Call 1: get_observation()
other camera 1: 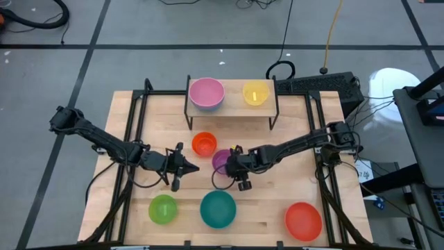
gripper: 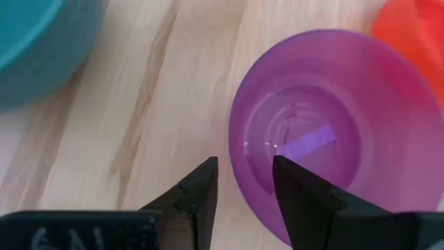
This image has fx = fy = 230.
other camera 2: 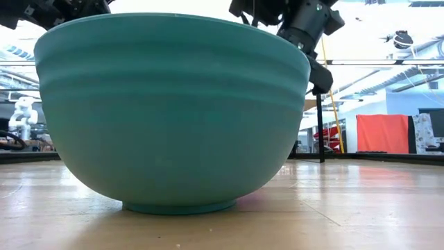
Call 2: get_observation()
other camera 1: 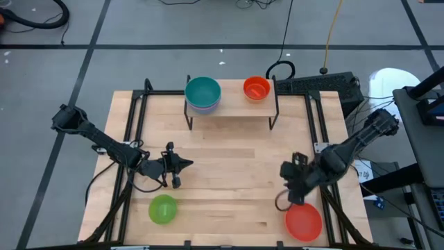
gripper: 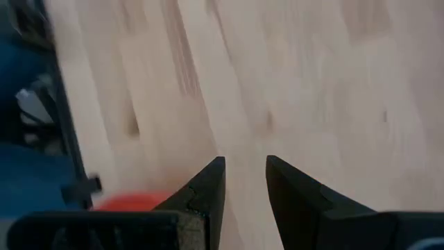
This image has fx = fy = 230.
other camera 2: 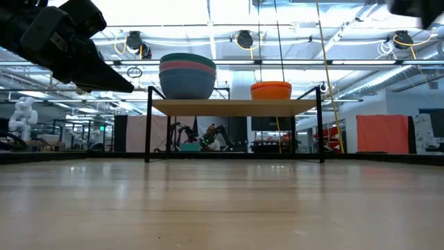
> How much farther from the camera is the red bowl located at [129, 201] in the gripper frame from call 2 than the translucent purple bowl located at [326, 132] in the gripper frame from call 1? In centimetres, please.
12.8 centimetres
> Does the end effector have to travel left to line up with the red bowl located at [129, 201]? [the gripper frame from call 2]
yes
